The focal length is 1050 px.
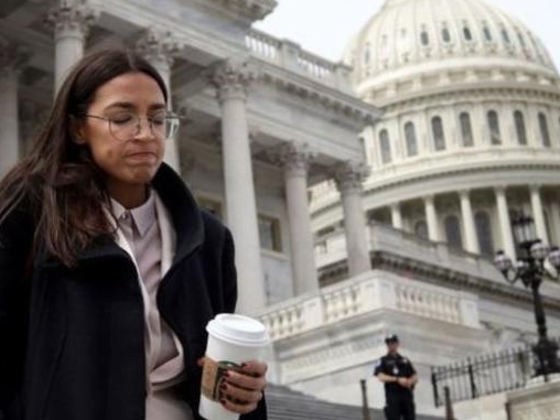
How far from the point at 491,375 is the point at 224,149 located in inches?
415

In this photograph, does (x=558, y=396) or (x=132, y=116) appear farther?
(x=558, y=396)

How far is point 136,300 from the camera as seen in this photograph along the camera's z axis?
2.59 meters

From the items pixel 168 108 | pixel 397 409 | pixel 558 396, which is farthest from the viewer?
pixel 558 396

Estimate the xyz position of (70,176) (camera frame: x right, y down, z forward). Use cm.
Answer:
(-56, -9, 277)

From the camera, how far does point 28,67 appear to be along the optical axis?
2955 cm

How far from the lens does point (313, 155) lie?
119 ft

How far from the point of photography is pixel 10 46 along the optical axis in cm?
2817

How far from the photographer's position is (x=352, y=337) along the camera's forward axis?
24.9 metres

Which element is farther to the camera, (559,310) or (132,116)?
(559,310)

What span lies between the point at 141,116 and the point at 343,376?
73.9 feet

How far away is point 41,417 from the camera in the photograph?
239 centimetres

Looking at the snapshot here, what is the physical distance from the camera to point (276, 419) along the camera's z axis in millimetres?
16270

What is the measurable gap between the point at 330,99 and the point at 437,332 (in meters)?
14.0

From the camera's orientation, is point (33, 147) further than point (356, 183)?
No

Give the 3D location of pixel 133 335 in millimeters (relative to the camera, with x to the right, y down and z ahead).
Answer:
(-352, 303, 2527)

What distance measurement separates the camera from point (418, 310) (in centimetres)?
2554

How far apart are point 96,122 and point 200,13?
27666mm

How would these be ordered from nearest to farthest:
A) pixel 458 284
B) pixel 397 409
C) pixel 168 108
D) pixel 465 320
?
pixel 168 108 < pixel 397 409 < pixel 465 320 < pixel 458 284

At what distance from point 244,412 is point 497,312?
50048mm

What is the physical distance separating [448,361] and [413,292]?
1.91 meters

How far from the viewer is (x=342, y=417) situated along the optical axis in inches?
742

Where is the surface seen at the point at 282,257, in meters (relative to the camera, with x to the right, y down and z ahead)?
(0.10, 1.74, 38.49)
